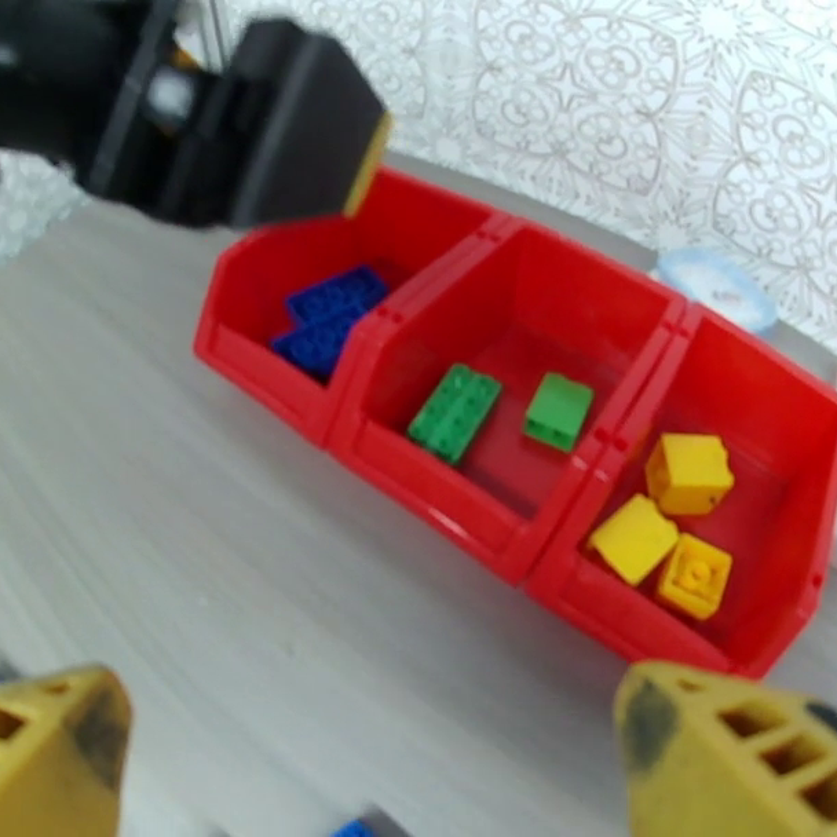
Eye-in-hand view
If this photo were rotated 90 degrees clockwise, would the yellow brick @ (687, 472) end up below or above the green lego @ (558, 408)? Below.
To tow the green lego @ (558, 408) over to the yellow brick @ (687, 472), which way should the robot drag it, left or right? Right.
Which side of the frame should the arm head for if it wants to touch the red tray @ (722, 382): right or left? Right.
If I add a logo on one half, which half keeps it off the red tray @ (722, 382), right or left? Left.
